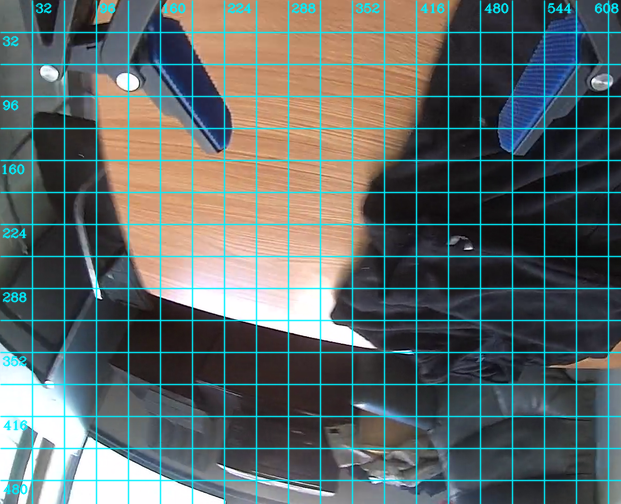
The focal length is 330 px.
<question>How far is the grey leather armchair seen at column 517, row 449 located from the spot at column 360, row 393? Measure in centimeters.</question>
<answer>roughly 58.7 centimetres</answer>
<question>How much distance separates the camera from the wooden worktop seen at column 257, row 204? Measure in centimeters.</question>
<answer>roughly 40.2 centimetres</answer>
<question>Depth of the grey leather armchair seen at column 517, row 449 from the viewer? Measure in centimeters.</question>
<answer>roughly 78.1 centimetres</answer>
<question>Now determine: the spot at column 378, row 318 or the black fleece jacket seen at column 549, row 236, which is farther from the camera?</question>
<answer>the spot at column 378, row 318</answer>
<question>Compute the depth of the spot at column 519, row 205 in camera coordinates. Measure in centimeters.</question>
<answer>roughly 29.3 centimetres</answer>
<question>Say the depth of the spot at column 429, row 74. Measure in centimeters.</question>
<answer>roughly 25.6 centimetres</answer>
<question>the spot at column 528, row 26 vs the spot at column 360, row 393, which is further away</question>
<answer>the spot at column 360, row 393</answer>
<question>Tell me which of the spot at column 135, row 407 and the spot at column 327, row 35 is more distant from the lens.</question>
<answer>the spot at column 135, row 407</answer>
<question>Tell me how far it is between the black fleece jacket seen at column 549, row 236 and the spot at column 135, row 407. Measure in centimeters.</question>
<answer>roughly 205.2 centimetres</answer>
